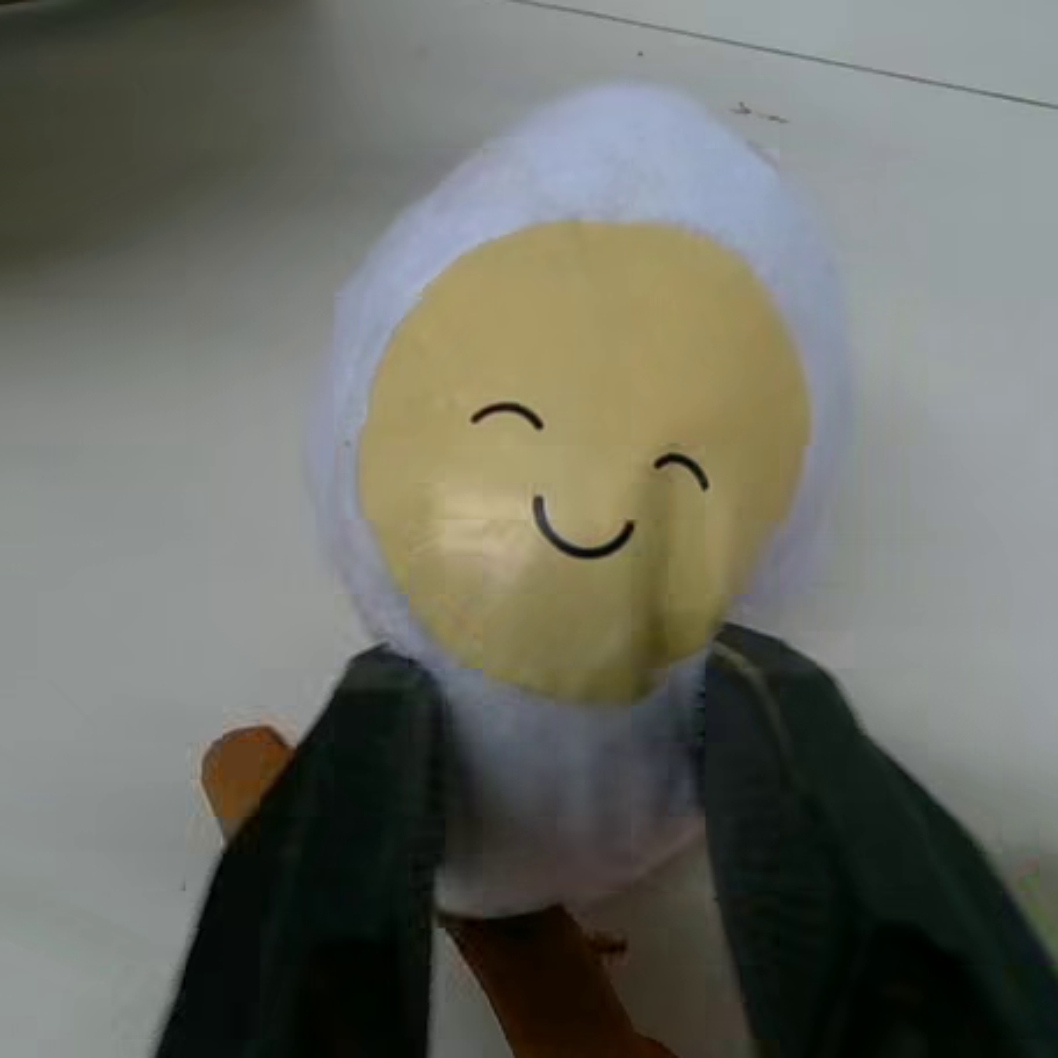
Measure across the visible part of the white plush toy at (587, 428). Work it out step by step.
Actual span ≈ 7.4 cm
Opposite edges: (498, 140), (698, 787)
Span in pixels = √((698 − 498)² + (787 − 140)²) = 677 px
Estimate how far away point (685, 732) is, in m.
0.09
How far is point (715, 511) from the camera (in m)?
0.09
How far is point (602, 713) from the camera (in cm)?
8.2
